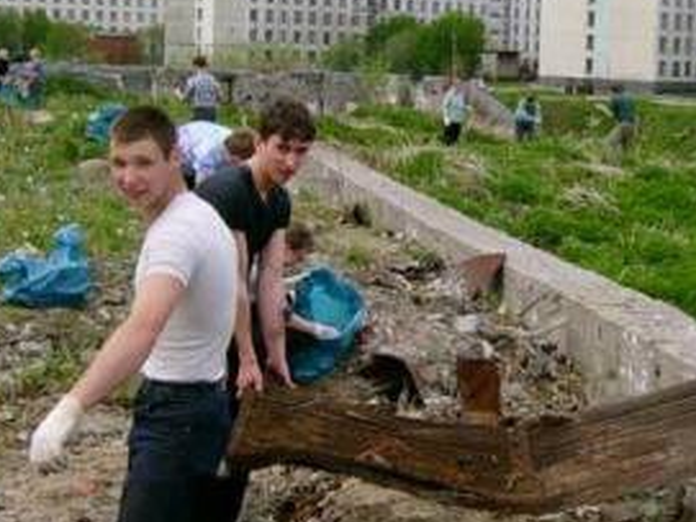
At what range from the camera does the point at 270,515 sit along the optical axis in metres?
5.92

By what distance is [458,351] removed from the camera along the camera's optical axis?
8.18 m

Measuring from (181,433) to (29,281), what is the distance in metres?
5.21

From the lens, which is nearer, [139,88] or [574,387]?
[574,387]

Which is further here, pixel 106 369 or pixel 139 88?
pixel 139 88

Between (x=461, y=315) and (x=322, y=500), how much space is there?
11.4 ft

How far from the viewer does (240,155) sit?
8.65 m

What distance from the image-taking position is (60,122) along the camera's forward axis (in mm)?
23114

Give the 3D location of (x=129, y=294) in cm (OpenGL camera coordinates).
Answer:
(-128, -19, -942)

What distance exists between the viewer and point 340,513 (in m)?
5.70

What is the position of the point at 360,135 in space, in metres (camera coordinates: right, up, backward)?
(0.19, 1.81, -22.90)

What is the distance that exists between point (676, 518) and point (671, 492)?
0.33 feet

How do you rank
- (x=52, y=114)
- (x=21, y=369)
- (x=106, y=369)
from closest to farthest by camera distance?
(x=106, y=369) < (x=21, y=369) < (x=52, y=114)

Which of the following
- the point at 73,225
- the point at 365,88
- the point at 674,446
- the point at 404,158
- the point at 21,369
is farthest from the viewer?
the point at 365,88

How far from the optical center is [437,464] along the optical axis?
4.85m

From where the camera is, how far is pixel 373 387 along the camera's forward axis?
24.2ft

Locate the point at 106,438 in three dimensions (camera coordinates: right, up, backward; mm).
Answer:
(-982, -721, -6574)

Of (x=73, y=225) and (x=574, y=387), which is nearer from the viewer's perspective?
(x=574, y=387)

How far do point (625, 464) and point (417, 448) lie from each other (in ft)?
2.09

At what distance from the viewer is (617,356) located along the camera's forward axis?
747cm

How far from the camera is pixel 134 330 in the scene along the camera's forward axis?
151 inches

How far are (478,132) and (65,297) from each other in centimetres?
1991

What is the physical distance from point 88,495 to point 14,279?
379 centimetres
